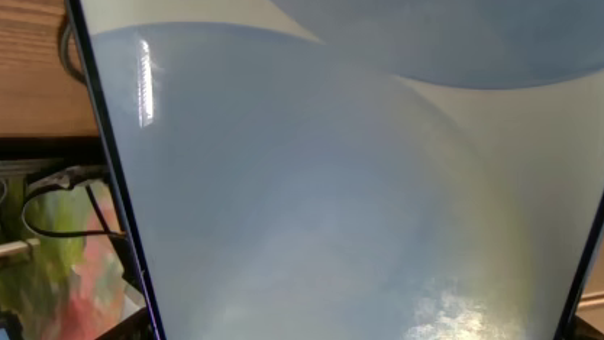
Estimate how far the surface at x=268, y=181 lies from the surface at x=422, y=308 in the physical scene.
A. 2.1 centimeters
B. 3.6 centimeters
B. 3.6 centimeters
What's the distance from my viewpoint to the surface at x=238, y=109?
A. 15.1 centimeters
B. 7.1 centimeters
B. 7.1 centimeters
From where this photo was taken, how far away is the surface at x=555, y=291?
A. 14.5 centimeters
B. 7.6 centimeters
B. 7.6 centimeters
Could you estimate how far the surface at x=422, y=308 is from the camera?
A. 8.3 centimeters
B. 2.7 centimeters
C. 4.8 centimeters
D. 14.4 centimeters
A. 8.3 centimeters
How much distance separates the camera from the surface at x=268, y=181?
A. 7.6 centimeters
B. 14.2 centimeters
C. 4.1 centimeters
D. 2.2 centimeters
A. 7.6 centimeters
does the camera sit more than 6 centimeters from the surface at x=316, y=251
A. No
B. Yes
B. Yes
